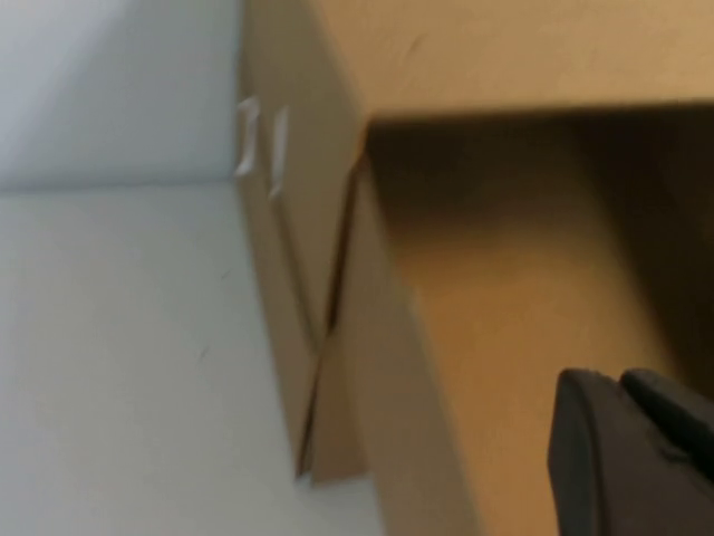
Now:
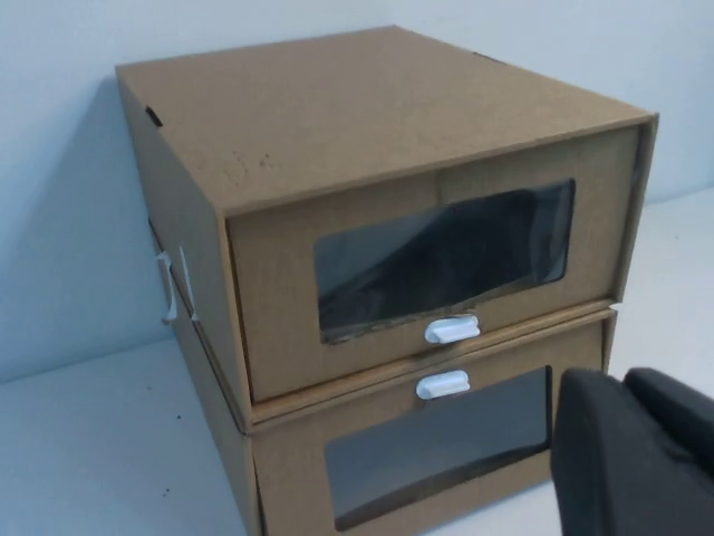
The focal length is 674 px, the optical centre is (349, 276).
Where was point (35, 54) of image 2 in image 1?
out of view
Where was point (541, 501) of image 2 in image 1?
hidden
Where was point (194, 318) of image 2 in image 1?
[275, 193]
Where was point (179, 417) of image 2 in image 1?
[228, 274]
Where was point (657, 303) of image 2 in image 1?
out of view
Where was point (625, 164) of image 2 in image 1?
out of view
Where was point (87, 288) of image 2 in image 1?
[154, 113]
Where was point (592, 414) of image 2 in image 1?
on the gripper
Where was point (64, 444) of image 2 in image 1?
[110, 276]
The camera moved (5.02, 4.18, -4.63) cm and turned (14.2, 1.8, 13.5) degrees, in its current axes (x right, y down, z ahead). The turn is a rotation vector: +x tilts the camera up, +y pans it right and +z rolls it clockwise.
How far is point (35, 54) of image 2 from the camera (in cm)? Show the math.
In image 1: out of view, so can't triangulate
Estimated depth ≈ 56.9 cm
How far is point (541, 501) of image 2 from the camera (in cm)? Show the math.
In image 1: hidden, so can't triangulate
Estimated depth ≈ 51.3 cm
